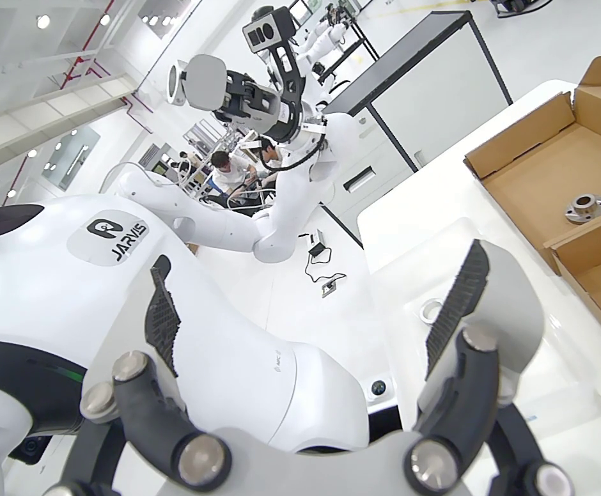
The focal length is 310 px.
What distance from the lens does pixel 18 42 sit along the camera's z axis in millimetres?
3902

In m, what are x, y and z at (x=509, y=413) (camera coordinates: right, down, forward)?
(0.052, 0.042, 0.070)

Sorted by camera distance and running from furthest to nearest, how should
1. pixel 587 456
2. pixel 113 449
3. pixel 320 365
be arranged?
pixel 320 365 → pixel 587 456 → pixel 113 449

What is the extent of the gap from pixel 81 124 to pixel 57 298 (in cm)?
590.9

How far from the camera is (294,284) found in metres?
2.64

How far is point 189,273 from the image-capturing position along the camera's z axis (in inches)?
17.08

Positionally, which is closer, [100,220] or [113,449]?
[113,449]

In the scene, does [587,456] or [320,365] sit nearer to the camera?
[587,456]

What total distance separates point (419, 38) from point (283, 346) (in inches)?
39.84

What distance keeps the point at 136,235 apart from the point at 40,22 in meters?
5.60

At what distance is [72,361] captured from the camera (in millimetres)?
287

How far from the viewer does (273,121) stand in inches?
15.96

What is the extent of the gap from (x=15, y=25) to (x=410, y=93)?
520.3cm

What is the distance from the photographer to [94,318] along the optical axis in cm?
30.2

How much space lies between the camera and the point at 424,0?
3954 mm

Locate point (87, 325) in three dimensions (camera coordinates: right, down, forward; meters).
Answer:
(-0.204, 0.074, 0.298)

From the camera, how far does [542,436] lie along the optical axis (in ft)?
1.00
